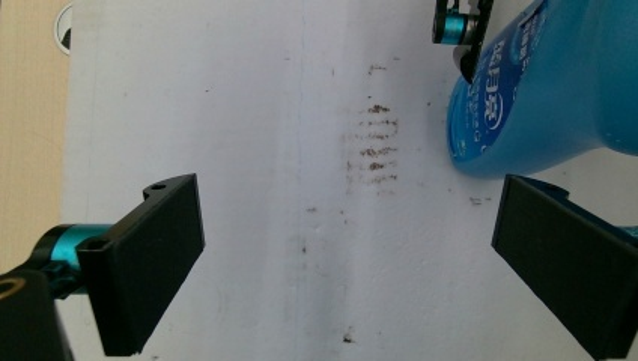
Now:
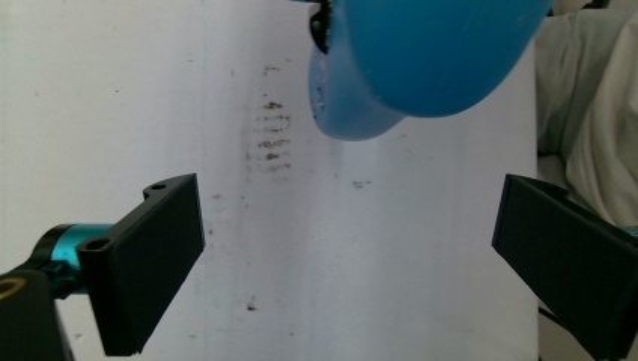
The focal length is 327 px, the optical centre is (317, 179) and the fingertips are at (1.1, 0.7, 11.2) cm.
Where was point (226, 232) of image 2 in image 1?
[321, 251]
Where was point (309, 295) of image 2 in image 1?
[416, 329]
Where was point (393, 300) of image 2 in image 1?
[518, 340]
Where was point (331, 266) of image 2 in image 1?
[443, 296]
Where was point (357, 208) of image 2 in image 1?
[474, 228]
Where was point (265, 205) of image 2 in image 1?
[367, 221]
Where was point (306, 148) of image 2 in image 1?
[415, 157]
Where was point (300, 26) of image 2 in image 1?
[410, 22]
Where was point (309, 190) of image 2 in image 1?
[418, 206]
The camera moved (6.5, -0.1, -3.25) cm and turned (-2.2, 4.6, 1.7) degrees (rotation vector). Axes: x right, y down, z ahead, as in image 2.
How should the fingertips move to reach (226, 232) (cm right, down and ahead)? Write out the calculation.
In image 1: (321, 251)
Lens distortion: small
With the camera's turn undone = (321, 251) rotated by (2.2, -4.6, -1.7) degrees = (297, 238)
Shift in x = 297 - 226 = 71 px
Pixels from centre = 297 - 317 = -20 px
Depth = (focal length * move right - pixels from centre * move ahead) / shift = (327 * 6.5 - (-20) * (-3.25)) / 71 = (2125.5 - 65) / 71 = 2060.5 / 71 = 29.0 cm
Right of the camera = (x - centre x) * depth / focal length = (226 - 317) * 29.0 / 327 = -8.1 cm
Down from the camera = (y - centre y) * depth / focal length = (232 - 179) * 29.0 / 327 = 4.7 cm
Offset = (right, down, depth) - fingertips = (-8.1, 4.7, 29.0) - (1.1, 0.7, 11.2) = (-9.2, 4.0, 17.8) cm
Between the fingers? no
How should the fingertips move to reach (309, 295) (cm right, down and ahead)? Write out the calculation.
In image 1: (416, 329)
Lens distortion: small
With the camera's turn undone = (416, 329) rotated by (2.2, -4.6, -1.7) degrees = (391, 309)
Shift in x = 391 - 309 = 82 px
Pixels from centre = 391 - 317 = 74 px
Depth = (focal length * move right - pixels from centre * move ahead) / shift = (327 * 6.5 - 74 * (-3.25)) / 82 = (2125.5 - (-240.5)) / 82 = 2366 / 82 = 28.9 cm
Right of the camera = (x - centre x) * depth / focal length = (309 - 317) * 28.9 / 327 = -0.7 cm
Down from the camera = (y - centre y) * depth / focal length = (295 - 179) * 28.9 / 327 = 10.3 cm
Offset = (right, down, depth) - fingertips = (-0.7, 10.3, 28.9) - (1.1, 0.7, 11.2) = (-1.8, 9.6, 17.7) cm
Between the fingers? no
